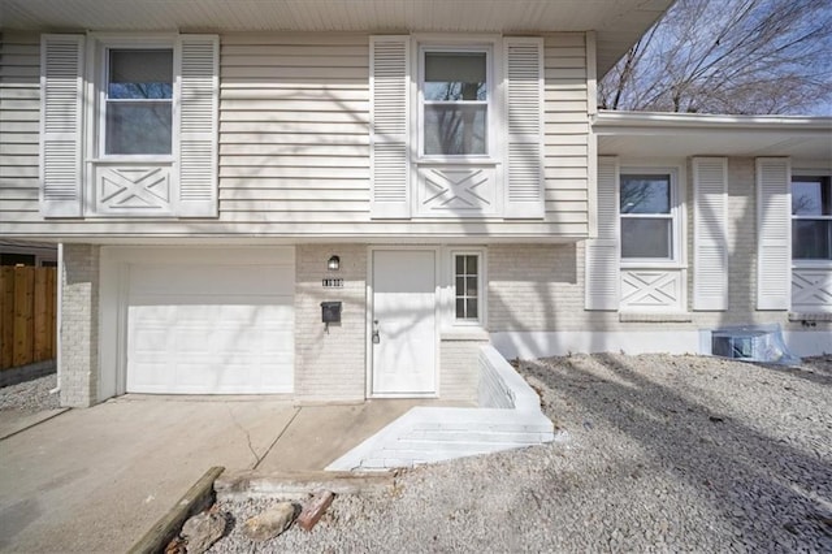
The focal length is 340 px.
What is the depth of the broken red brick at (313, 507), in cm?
238.5
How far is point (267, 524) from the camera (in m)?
2.290
